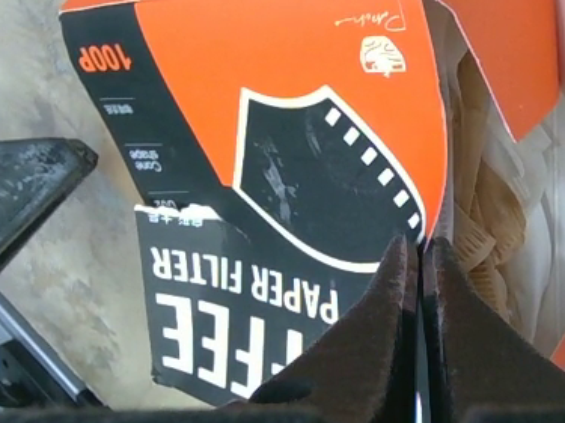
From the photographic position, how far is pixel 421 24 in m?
0.117

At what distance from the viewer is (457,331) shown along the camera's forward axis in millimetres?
78

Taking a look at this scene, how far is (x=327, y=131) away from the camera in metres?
0.145

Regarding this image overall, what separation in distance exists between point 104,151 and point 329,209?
200 millimetres

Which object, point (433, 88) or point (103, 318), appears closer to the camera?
point (433, 88)

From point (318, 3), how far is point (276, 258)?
0.231 ft

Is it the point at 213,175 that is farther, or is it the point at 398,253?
the point at 213,175

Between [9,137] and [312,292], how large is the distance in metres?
0.276

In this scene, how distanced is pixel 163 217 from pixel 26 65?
188 millimetres

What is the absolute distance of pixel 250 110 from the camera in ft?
0.525

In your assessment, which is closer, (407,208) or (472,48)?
(472,48)

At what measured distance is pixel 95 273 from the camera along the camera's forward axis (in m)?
0.376

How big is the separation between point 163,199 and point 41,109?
0.183m

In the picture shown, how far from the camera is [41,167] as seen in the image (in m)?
0.244

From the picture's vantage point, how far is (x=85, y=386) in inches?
17.07

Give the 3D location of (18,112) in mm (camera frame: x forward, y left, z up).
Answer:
(377, 133, 51)

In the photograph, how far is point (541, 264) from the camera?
0.454 ft

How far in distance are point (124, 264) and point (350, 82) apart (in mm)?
241

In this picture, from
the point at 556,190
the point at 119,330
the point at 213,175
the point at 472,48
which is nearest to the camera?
the point at 472,48

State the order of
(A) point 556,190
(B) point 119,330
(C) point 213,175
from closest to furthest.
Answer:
(A) point 556,190 → (C) point 213,175 → (B) point 119,330

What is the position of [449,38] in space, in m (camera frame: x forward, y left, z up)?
(0.121, -0.032, 0.033)

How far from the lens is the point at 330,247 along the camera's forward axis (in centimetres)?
16.0

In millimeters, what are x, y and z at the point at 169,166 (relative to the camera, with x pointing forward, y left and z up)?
(194, 30, 13)
